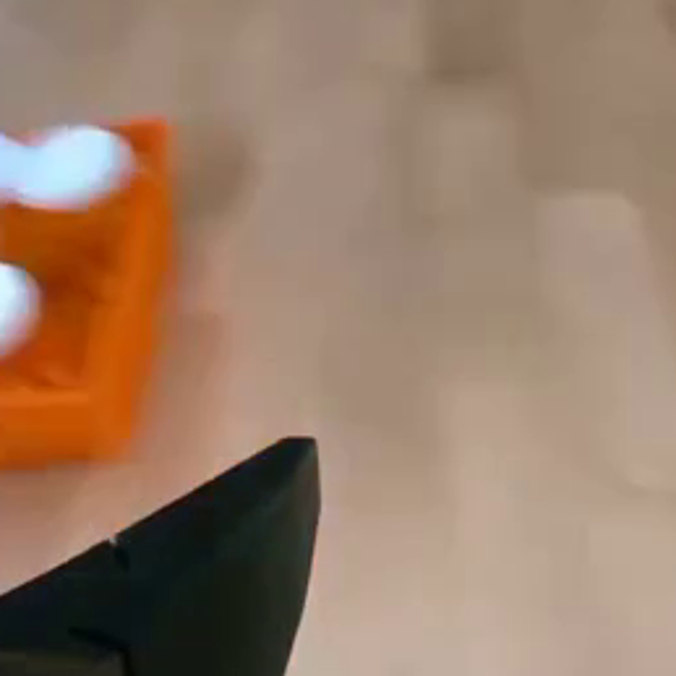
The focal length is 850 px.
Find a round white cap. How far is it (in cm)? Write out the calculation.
Location: (76, 170)
Opposite edges: (27, 167), (131, 167)
Size in pixels = 131 − 27 = 104 px
Real size ≈ 4.2 cm
Depth = focal length × real size / size in pixels = 850 × 4.2 / 104 = 34.3 cm
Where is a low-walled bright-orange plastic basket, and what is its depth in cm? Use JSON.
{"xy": [48, 413], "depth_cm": 28.8}
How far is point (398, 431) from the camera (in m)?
0.32
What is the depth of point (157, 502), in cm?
30.9
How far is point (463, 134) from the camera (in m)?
0.44
